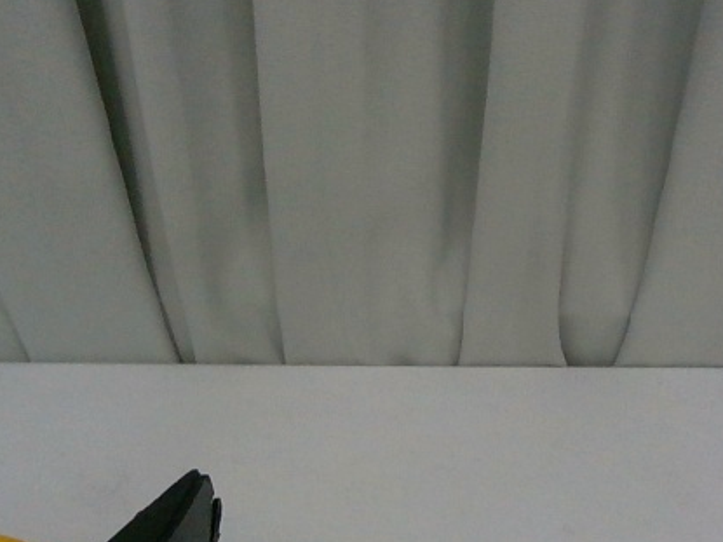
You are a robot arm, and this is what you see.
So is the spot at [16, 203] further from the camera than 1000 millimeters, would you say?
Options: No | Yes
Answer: No
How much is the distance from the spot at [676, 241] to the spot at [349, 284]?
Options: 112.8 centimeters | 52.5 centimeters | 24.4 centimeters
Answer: 24.4 centimeters
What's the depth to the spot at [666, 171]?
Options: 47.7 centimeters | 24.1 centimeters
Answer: 47.7 centimeters
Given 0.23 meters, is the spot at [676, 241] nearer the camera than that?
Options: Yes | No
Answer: No
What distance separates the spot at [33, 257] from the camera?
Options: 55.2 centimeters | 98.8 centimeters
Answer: 55.2 centimeters
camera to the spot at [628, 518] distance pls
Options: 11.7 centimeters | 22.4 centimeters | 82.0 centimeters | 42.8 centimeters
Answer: 42.8 centimeters
